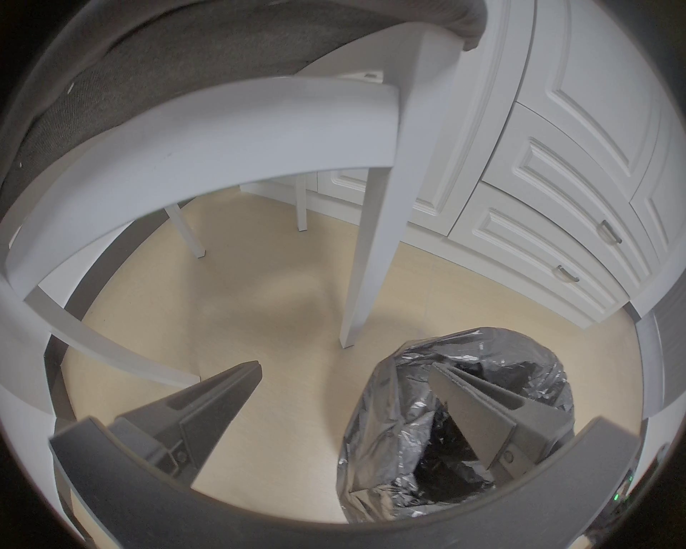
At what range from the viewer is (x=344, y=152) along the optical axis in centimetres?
7.1

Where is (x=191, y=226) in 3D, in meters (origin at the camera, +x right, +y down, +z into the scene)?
(-0.562, -0.181, 0.555)

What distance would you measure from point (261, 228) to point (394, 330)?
0.495 metres

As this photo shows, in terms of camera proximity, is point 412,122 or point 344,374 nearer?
point 412,122

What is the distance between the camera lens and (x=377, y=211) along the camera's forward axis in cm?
11.0

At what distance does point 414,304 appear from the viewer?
43.8cm

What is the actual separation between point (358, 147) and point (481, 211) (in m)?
0.451

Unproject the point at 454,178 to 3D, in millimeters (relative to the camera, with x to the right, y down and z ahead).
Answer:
(249, -217, 346)

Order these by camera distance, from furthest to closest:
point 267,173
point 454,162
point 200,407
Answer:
1. point 454,162
2. point 267,173
3. point 200,407

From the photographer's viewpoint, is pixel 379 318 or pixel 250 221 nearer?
pixel 379 318

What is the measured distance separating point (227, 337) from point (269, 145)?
0.417 meters

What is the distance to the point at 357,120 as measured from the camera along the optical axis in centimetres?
6.2

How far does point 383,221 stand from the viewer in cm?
11.4

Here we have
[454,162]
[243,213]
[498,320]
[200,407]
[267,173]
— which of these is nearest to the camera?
[200,407]

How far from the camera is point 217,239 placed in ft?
1.717

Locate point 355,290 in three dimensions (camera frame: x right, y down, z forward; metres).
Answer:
(0.013, 0.016, 0.192)

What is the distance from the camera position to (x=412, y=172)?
0.294 ft

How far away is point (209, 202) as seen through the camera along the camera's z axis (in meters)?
0.644

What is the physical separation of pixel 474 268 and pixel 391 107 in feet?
1.930

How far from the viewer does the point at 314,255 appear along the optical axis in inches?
20.01

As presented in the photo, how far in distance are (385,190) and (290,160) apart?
5.4cm

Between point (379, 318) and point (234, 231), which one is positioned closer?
point (379, 318)

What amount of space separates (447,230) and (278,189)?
570mm
